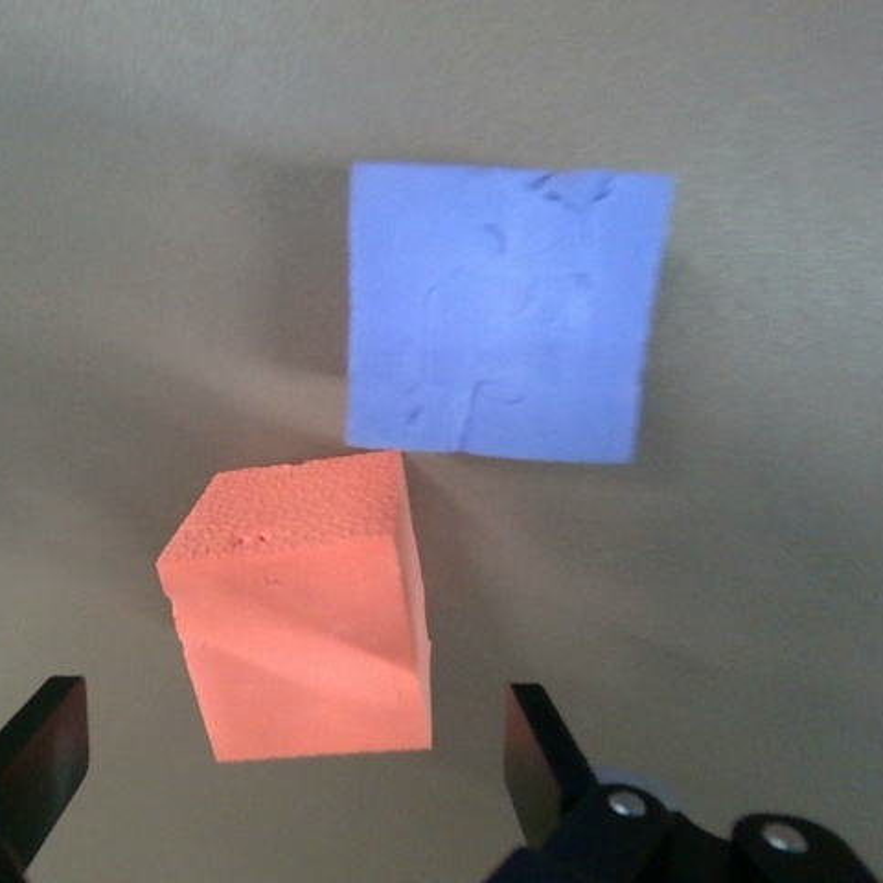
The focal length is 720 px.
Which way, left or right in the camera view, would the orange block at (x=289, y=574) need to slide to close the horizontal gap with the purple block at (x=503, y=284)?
right
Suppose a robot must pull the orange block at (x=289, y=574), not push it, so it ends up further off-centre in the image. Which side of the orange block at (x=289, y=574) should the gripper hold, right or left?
left
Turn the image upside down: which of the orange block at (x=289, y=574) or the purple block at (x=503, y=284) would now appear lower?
the purple block
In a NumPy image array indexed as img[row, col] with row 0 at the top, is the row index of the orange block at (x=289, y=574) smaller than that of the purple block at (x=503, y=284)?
no
